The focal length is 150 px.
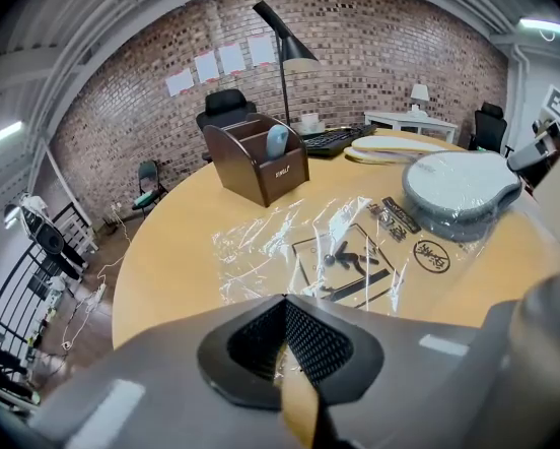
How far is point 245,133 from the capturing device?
0.242 metres

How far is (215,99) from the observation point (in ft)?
3.108

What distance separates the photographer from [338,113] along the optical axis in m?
1.350

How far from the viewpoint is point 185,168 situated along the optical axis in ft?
5.570

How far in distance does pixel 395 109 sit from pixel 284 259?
2194 mm

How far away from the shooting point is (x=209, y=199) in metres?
0.286

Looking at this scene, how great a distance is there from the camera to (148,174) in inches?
61.47

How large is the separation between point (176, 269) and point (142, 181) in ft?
8.152

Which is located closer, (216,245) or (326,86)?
(216,245)

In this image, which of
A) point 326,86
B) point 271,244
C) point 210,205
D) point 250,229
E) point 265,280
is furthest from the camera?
point 326,86

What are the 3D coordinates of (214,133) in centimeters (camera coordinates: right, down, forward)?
(-10.4, -14.3, 21.0)

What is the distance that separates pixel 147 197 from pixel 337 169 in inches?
84.12

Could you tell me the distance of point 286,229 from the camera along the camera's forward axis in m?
0.177

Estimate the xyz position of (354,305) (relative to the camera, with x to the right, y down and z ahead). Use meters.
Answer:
(0.062, 0.068, 0.113)

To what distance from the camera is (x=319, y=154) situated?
13.50 inches

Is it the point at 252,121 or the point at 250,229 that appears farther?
the point at 252,121

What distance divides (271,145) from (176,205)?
26.4 cm

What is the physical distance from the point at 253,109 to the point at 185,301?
1.478m

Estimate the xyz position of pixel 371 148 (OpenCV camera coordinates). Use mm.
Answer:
(184, -151, 259)

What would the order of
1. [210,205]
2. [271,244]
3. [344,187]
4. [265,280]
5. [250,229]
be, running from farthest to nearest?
[210,205] → [344,187] → [250,229] → [271,244] → [265,280]

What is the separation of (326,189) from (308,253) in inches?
4.94

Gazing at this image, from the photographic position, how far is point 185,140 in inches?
58.37

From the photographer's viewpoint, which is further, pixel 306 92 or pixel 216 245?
pixel 306 92
